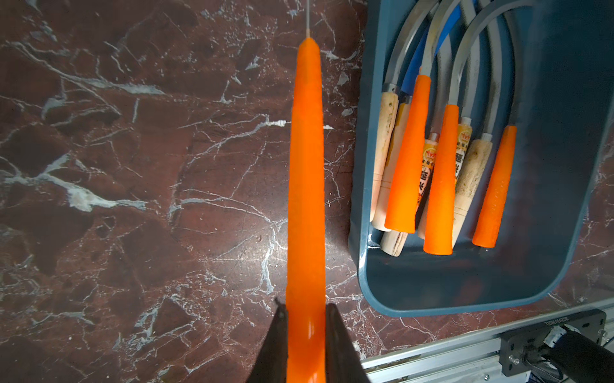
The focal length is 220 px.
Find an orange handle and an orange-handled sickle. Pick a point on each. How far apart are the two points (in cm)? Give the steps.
Orange handle: pixel (491, 214), depth ≈ 27.2 cm
Orange-handled sickle: pixel (305, 290), depth ≈ 8.7 cm
Offset in the image plane ≈ 23.4 cm
Depth offset = 27.2 − 8.7 = 18.5 cm
Total distance = √(offset in the image plane² + depth offset²) = √(23.4² + 18.5²) = 29.8 cm
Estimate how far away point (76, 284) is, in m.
0.217
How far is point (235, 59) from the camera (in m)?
0.207
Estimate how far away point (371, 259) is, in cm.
25.8
